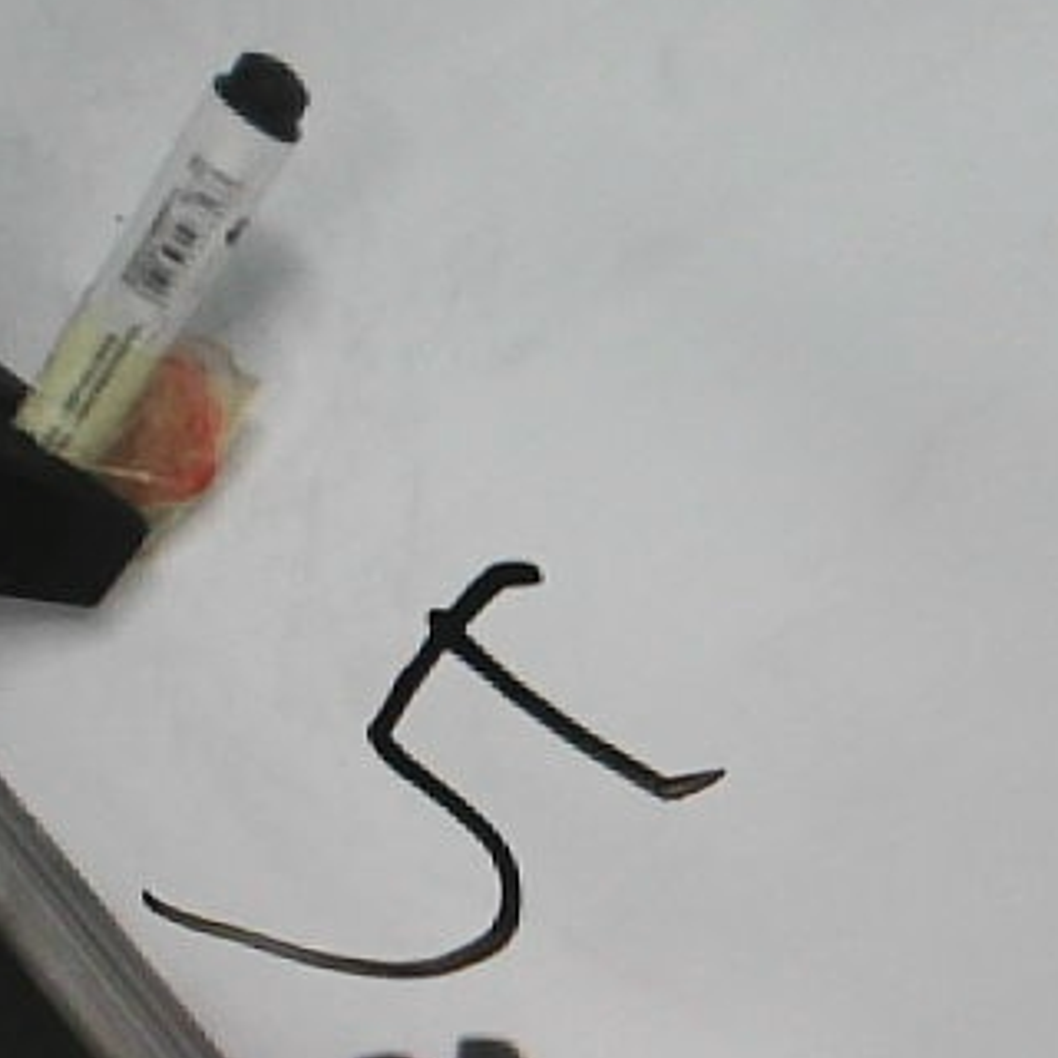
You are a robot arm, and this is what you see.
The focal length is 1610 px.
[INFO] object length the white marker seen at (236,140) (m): 0.077
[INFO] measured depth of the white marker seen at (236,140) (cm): 26.3
